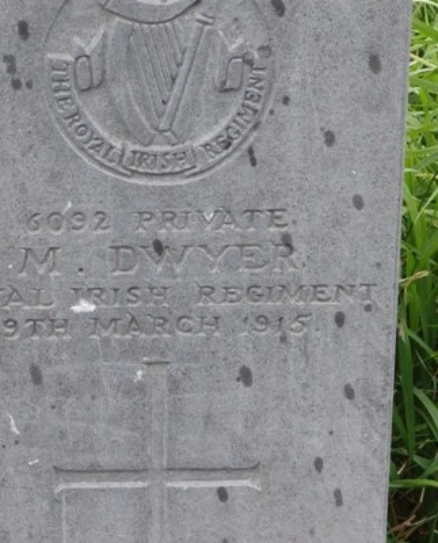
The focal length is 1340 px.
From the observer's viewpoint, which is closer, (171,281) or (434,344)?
(171,281)

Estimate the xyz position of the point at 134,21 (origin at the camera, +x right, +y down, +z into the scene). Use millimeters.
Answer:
(-130, -386, 2082)

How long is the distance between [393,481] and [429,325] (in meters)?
0.32

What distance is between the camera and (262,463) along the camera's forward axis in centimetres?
234

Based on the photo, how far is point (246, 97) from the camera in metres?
2.13

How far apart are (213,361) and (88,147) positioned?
16.9 inches

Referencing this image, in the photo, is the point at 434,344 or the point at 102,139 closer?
the point at 102,139

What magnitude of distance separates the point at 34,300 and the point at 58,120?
309 mm

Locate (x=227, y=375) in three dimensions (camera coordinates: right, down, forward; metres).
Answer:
(0.01, 0.18, 2.29)

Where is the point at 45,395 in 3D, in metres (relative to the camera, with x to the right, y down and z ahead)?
(-0.30, 0.21, 2.27)

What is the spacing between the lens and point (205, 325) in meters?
2.26

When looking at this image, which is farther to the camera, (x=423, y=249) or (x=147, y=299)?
(x=423, y=249)

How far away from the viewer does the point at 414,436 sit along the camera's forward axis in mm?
2675

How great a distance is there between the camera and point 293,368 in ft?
7.51

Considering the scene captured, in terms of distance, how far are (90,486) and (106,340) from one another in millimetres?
276

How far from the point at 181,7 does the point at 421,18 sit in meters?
1.52

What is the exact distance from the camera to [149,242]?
86.7 inches

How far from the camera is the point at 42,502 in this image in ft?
7.64

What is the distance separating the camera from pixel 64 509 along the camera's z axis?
2.34 meters

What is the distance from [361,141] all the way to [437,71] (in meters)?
0.99

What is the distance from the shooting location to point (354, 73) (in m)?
2.14
